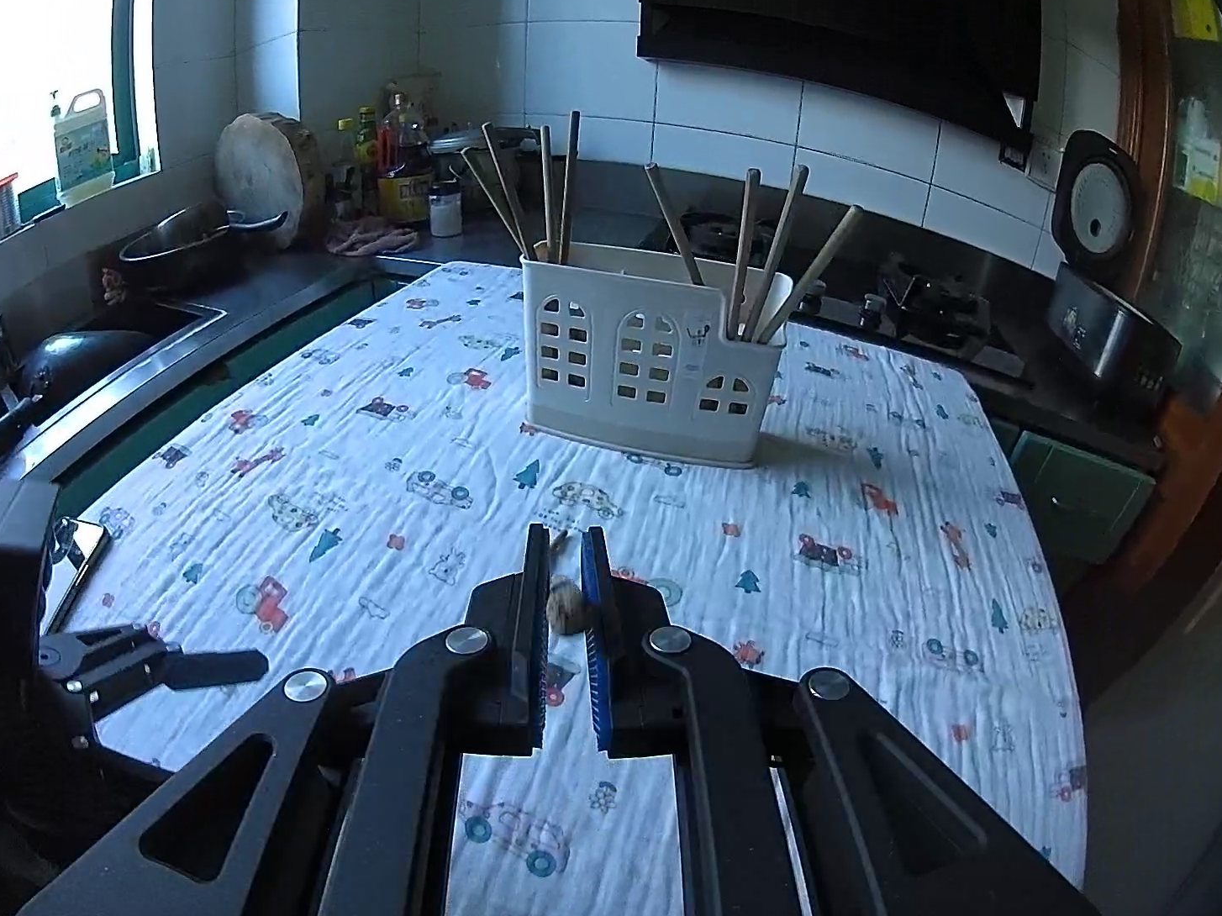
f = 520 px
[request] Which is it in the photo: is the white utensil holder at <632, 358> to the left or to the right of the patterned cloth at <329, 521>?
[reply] right
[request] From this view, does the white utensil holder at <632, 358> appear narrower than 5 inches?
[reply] no
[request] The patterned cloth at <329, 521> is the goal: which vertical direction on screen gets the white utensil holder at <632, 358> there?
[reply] down
